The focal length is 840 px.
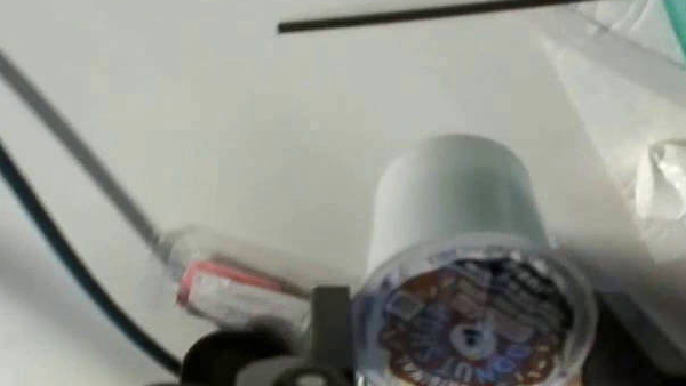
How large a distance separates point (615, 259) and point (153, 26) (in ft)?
0.74

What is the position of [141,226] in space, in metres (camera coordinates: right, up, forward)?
(-0.099, -0.017, 0.409)

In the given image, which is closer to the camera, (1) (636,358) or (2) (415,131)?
(1) (636,358)

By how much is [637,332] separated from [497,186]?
4.3cm

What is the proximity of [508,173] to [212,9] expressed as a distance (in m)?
0.17

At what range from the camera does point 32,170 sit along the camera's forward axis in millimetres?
393

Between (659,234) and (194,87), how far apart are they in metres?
0.21

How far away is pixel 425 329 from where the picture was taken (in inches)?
6.39

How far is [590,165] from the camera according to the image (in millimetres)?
345

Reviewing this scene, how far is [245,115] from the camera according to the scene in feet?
1.15

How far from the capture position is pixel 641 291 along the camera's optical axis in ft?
1.29

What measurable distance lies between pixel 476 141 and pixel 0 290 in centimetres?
35.4

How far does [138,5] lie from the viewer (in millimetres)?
321

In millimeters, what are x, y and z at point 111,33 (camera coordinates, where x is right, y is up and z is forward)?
(-91, 62, 332)

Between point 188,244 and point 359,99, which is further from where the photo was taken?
point 188,244

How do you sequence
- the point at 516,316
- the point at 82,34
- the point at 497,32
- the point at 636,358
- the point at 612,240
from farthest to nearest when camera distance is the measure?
the point at 612,240 > the point at 82,34 > the point at 497,32 > the point at 516,316 > the point at 636,358

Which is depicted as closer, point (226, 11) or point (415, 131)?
point (226, 11)

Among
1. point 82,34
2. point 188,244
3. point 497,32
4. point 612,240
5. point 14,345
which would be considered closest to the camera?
point 497,32

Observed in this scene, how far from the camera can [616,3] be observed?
0.964 feet

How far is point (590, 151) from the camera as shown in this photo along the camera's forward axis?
0.34m

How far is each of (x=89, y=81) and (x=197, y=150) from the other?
0.05 meters

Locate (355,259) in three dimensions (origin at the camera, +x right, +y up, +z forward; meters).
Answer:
(0.006, -0.032, 0.403)

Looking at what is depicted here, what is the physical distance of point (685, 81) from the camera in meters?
0.31
